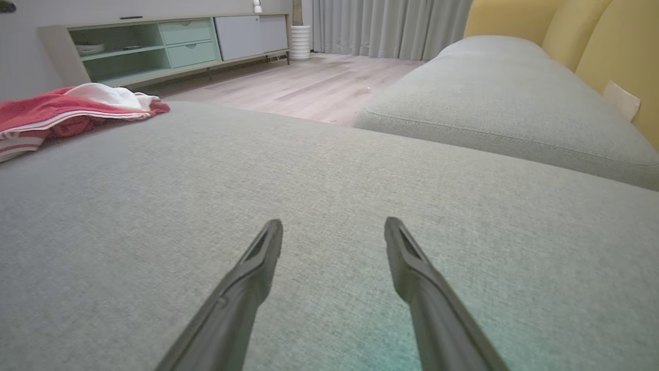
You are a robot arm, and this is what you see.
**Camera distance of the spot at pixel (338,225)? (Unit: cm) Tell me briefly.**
Roughly 17.3 cm from the viewpoint.

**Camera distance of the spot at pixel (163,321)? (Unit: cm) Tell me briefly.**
Roughly 12.6 cm from the viewpoint.

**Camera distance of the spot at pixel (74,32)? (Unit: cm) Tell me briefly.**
Roughly 143.1 cm from the viewpoint.

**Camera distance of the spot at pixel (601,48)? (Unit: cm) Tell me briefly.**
Roughly 84.9 cm from the viewpoint.

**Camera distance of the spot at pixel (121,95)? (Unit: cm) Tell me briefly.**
Roughly 39.0 cm from the viewpoint.

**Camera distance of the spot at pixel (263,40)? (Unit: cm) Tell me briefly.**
Roughly 252.2 cm from the viewpoint.

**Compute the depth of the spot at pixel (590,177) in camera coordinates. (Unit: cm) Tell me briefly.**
25.4 cm from the camera.

